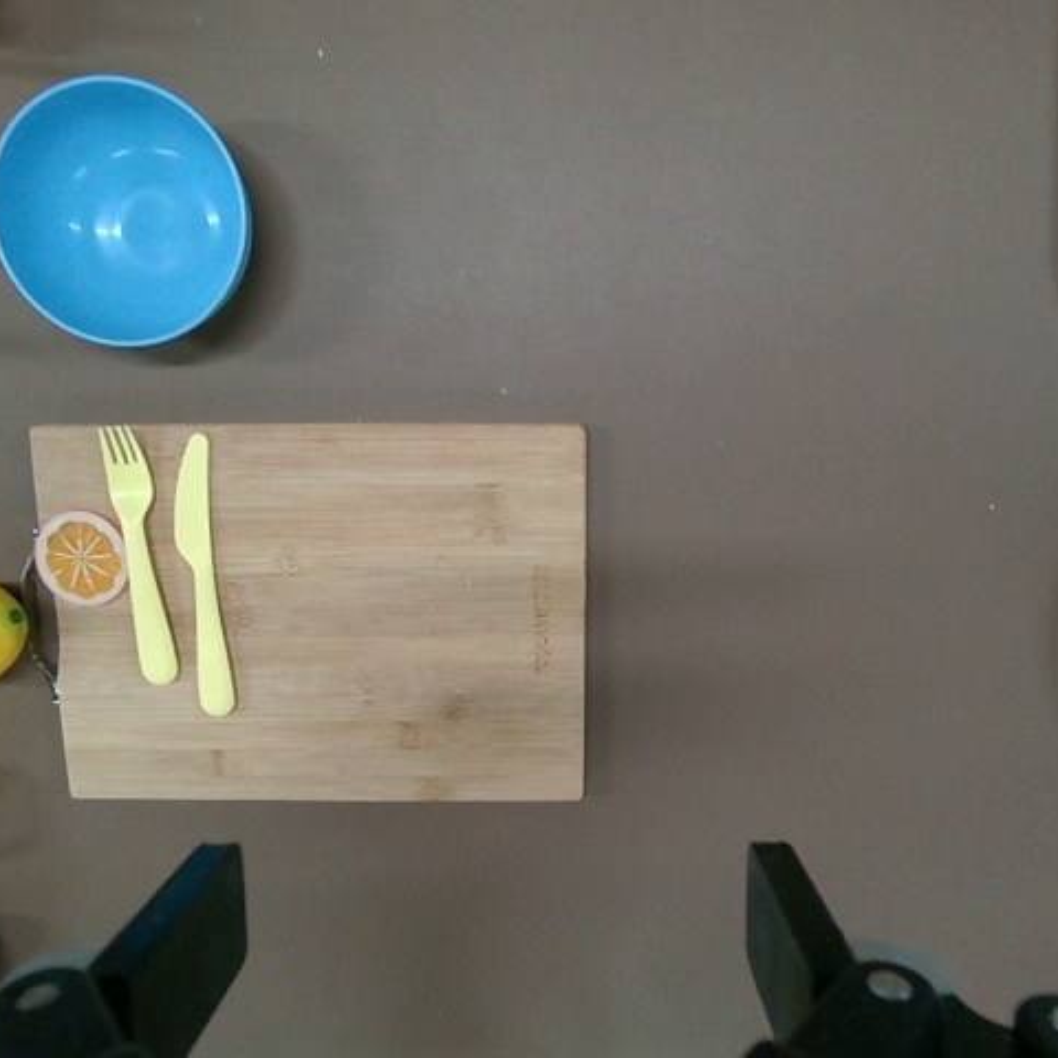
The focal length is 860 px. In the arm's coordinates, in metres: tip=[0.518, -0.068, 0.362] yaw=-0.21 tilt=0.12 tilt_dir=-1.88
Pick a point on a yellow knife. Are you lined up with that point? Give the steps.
Yellow knife: at (195, 479)
Spot straight below the gripper: (541, 516)
Gap right in the picture ≈ -0.206 m
Gap up in the picture ≈ 0.027 m
Picture right, in the arm's axes = (cos(yaw), sin(yaw)) = (cos(-0.21), sin(-0.21)) = (0.978, -0.208)
Picture up, in the arm's axes = (-sin(yaw), cos(yaw)) = (0.208, 0.978)
Move = gap right * picture right + gap up * picture up = -0.206 * (0.978, -0.208) + 0.027 * (0.208, 0.978) = (-0.196, 0.069) m
Goal = tip + move = (0.518, -0.068) + (-0.196, 0.069) = (0.322, 0.001) m
Distance to move = sqrt((-0.196)^2 + 0.069^2) = 0.208 m
Lined up (within 0.02 m)? 0.208 >= 0.02, so no
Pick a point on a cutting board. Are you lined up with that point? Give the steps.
Cutting board: at (400, 563)
Spot straight below the gripper: (541, 516)
Gap right in the picture ≈ -0.086 m
Gap up in the picture ≈ -0.028 m
Picture right, in the arm's axes = (cos(yaw), sin(yaw)) = (cos(-0.21), sin(-0.21)) = (0.978, -0.208)
Picture up, in the arm's axes = (-sin(yaw), cos(yaw)) = (0.208, 0.978)
Move = gap right * picture right + gap up * picture up = -0.086 * (0.978, -0.208) + (-0.028) * (0.208, 0.978) = (-0.090, -0.009) m
Goal = tip + move = (0.518, -0.068) + (-0.090, -0.009) = (0.428, -0.077) m
Distance to move = sqrt((-0.090)^2 + (-0.009)^2) = 0.090 m
Lined up (within 0.02 m)? 0.090 >= 0.02, so no
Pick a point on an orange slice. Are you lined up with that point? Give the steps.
Orange slice: at (82, 560)
Spot straight below the gripper: (541, 516)
Gap right in the picture ≈ -0.279 m
Gap up in the picture ≈ -0.022 m
Picture right, in the arm's axes = (cos(yaw), sin(yaw)) = (cos(-0.21), sin(-0.21)) = (0.978, -0.208)
Picture up, in the arm's axes = (-sin(yaw), cos(yaw)) = (0.208, 0.978)
Move = gap right * picture right + gap up * picture up = -0.279 * (0.978, -0.208) + (-0.022) * (0.208, 0.978) = (-0.277, 0.037) m
Goal = tip + move = (0.518, -0.068) + (-0.277, 0.037) = (0.241, -0.031) m
Distance to move = sqrt((-0.277)^2 + 0.037^2) = 0.279 m
Lined up (within 0.02 m)? 0.279 >= 0.02, so no
